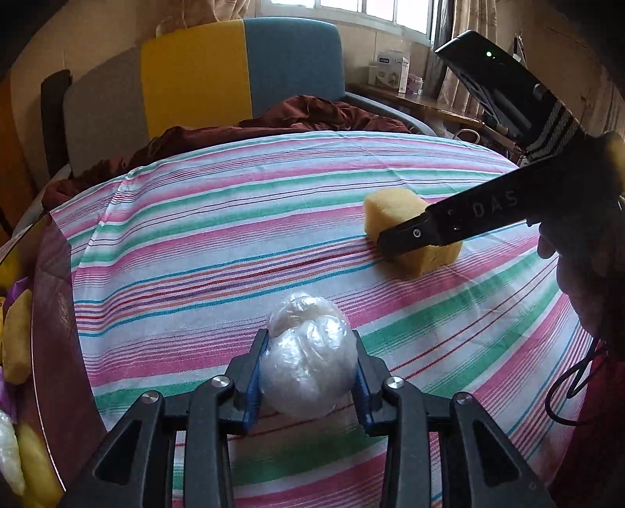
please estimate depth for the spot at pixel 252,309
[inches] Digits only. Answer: 5.4
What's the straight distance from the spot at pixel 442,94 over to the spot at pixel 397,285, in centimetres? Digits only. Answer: 160.1
